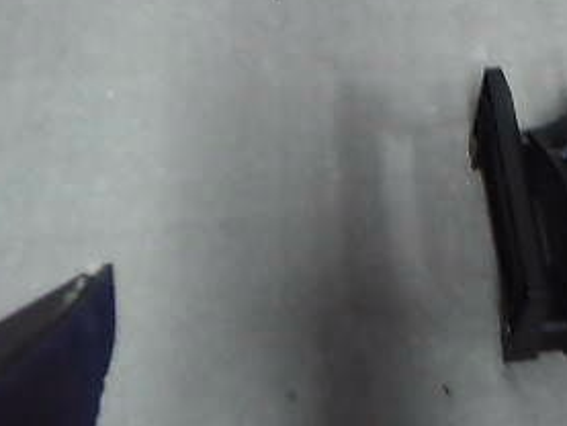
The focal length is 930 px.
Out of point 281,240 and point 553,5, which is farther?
point 553,5

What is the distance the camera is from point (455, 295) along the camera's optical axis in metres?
0.473

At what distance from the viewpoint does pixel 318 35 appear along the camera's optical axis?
1.821 feet

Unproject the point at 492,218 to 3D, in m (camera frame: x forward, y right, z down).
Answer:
(0.486, 0.110, 0.003)

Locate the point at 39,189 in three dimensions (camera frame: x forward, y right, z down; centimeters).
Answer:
(51.9, -13.0, -1.4)

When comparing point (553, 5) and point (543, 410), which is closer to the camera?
point (543, 410)

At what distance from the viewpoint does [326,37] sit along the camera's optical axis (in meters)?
0.554

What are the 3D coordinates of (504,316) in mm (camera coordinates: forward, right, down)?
(457, 108, 51)

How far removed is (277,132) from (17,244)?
14.7 cm

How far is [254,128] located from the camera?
0.527 meters

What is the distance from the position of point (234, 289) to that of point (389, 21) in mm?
193

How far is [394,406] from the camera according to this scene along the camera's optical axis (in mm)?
450

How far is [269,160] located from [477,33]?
15.1 cm

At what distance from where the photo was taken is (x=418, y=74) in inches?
21.15

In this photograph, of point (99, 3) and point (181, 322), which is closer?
point (181, 322)

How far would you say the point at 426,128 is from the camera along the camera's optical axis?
1.704 ft

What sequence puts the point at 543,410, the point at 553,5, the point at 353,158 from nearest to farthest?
1. the point at 543,410
2. the point at 353,158
3. the point at 553,5

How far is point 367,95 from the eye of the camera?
1.748 ft

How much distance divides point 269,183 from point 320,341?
93 millimetres

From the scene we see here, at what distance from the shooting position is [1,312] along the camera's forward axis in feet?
1.601

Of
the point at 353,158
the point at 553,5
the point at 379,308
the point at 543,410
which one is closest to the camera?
the point at 543,410

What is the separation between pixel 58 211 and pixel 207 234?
81 mm

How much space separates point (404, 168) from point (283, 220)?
7.2 cm
